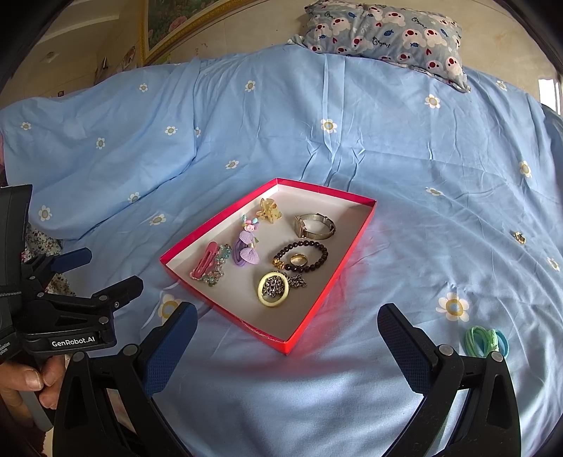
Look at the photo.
What's the camera depth reading for pixel [430, 120]?
=> approximately 42.2 centimeters
pixel [132, 161] or pixel [431, 348] nearer to camera
=> pixel [431, 348]
What depth does the camera see pixel [190, 154] at?
=> approximately 74.8 centimeters
Which of these is closer to the viewer: pixel [240, 180] or pixel [175, 284]?
=> pixel [175, 284]
What's the camera depth reading for pixel [135, 154]?
=> approximately 59.7 centimeters
